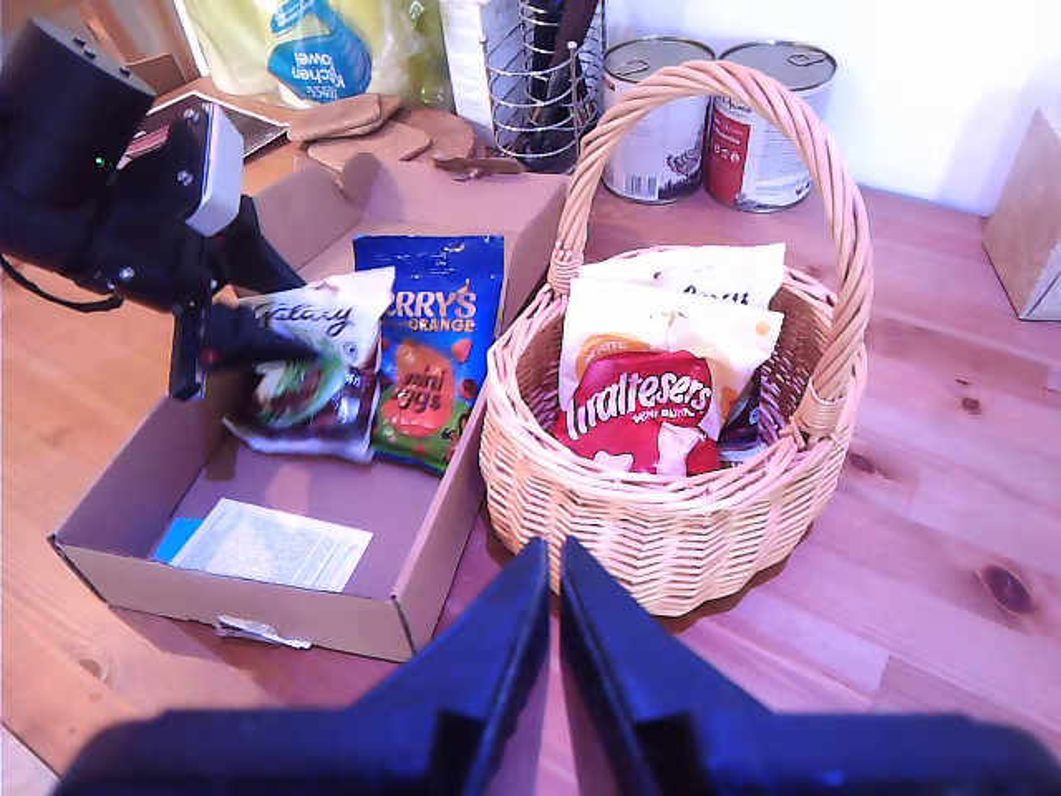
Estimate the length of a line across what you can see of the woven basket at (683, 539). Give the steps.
Real size ≈ 18.2 cm
Edge pixels: (550, 283), (853, 419)
Apparent size = √((853 - 550)² + (419 - 283)²) = 332 px
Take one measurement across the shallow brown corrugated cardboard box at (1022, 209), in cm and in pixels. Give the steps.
Real size ≈ 13.7 cm
Edge pixels: (1022, 143), (1022, 317)
Apparent size = 317 - 143 = 174 px
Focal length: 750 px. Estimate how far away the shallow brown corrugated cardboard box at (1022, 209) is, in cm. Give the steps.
Depth = focal length × real size / apparent size = 750 × 13.7 / 174 = 59.1 cm
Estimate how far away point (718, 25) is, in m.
0.70
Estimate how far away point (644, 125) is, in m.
0.67
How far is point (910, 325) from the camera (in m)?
0.58
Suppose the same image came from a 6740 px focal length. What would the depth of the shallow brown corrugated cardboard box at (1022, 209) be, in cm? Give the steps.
Depth = focal length × real size / apparent size = 6740 × 13.7 / 174 = 530.7 cm
